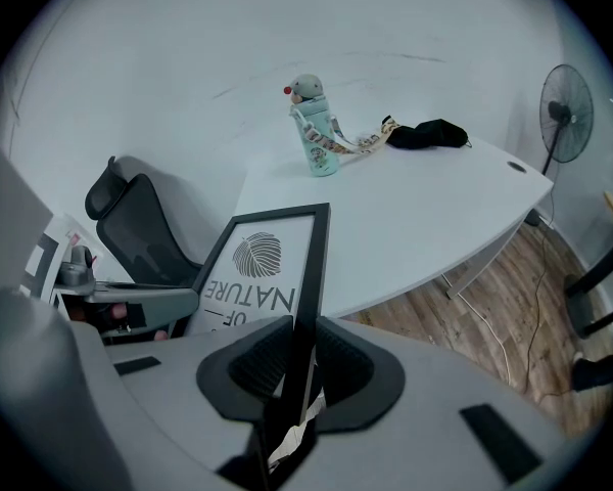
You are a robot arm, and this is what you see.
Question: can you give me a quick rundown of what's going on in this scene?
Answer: a gripper is reaching toward a framed print with a leaf drawing, which is propped at the edge of a white desk in a white-walled room. on the desk there's a light teal bottle with a patterned strap and something black and soft-looking. an office chair sits off to the left and a fan stands to the right.

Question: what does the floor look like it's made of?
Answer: wood or wood-look planks

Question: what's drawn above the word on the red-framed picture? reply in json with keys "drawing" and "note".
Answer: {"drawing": "a leaf", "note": "the frame is black, not red"}

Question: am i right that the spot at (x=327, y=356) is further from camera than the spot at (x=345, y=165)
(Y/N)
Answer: N

